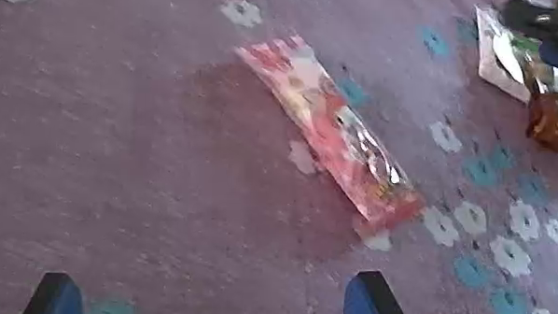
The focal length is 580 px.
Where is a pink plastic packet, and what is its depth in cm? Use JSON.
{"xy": [288, 67], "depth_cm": 24.9}
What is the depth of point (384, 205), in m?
0.23
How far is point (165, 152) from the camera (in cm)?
20.8
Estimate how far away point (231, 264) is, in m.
0.19
